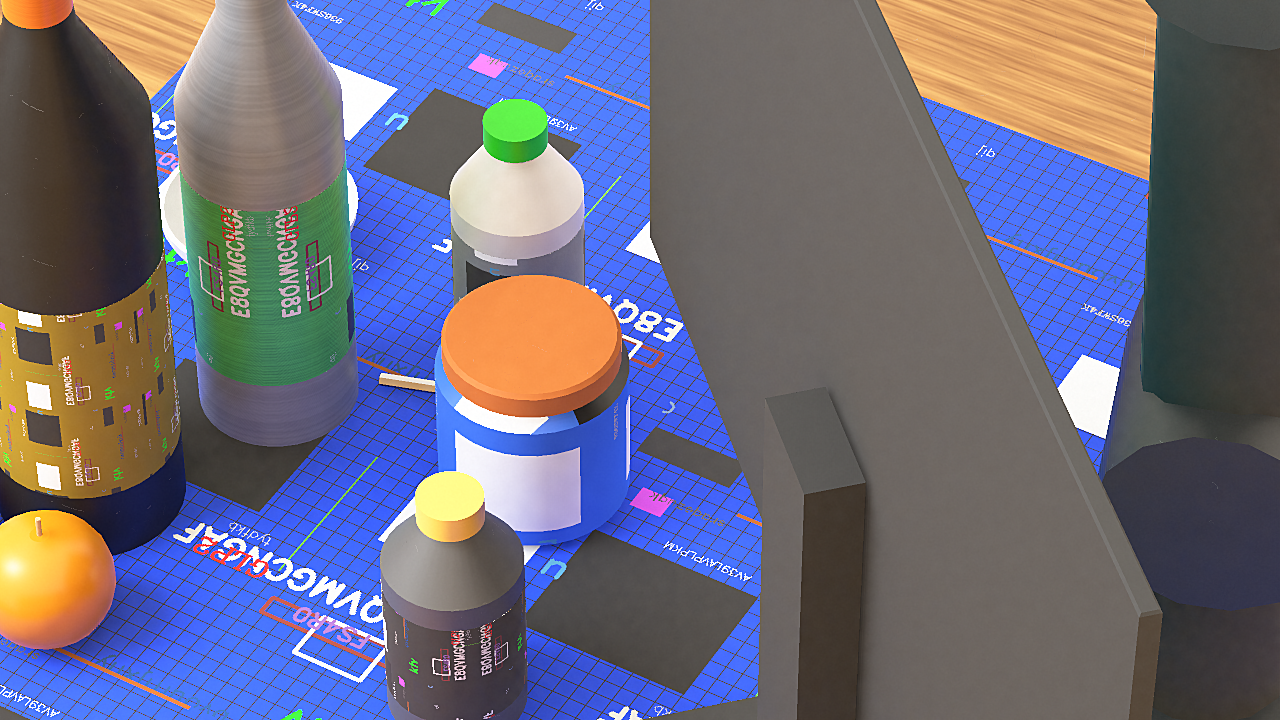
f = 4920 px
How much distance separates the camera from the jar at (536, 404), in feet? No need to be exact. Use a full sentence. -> Measured from the camera, the jar at (536, 404) is 7 ft away.
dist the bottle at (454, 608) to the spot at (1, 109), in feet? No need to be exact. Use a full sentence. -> The segment joining the bottle at (454, 608) and the spot at (1, 109) has a length of 1 ft.
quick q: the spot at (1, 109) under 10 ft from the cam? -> Yes
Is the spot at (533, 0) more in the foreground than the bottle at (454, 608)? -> No
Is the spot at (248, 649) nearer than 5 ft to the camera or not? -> No
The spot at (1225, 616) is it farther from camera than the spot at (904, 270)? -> Yes
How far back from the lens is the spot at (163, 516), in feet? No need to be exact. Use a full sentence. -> The camera sees the spot at (163, 516) at a depth of 7 ft.
